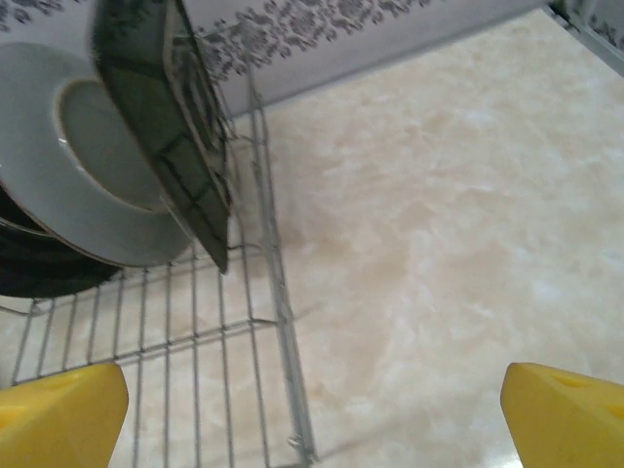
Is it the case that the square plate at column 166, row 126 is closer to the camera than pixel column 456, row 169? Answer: Yes
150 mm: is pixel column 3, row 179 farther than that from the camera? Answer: Yes
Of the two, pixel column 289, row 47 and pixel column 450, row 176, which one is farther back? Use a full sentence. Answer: Between pixel column 289, row 47 and pixel column 450, row 176, the one lying at greater depth is pixel column 289, row 47.
